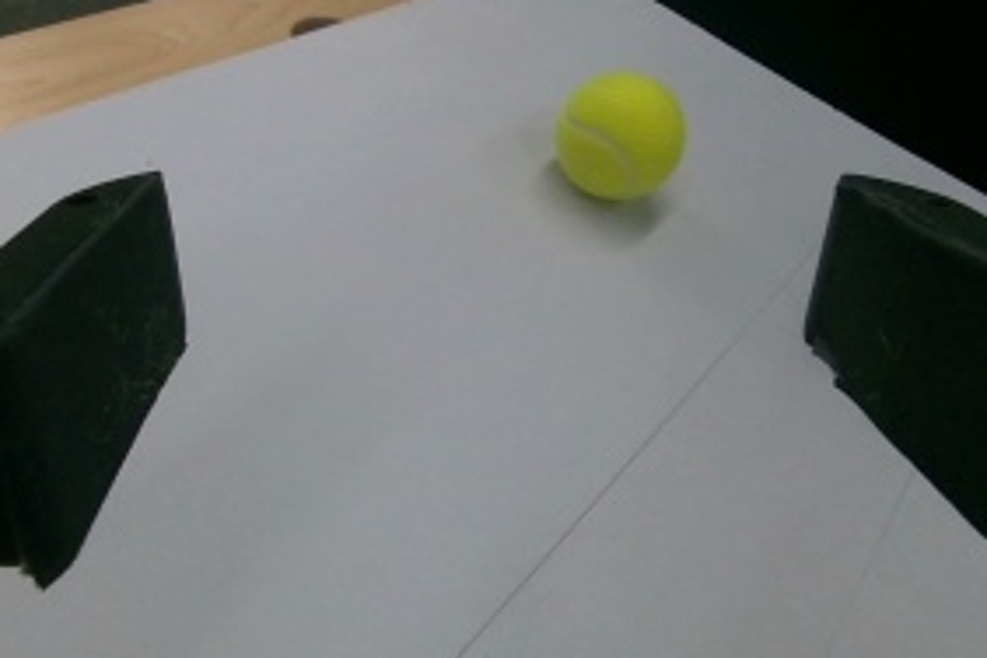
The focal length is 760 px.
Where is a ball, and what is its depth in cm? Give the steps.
Position in the image: (617, 134)
Opposite edges: (554, 136), (684, 136)
Span in the image = 684 - 554 = 130 px
Real span: about 6.4 cm
Depth = focal length * real span / span in the image = 760 * 6.4 / 130 = 37.4 cm
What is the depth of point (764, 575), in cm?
28.1
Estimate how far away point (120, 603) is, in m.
0.225
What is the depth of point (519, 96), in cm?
46.7
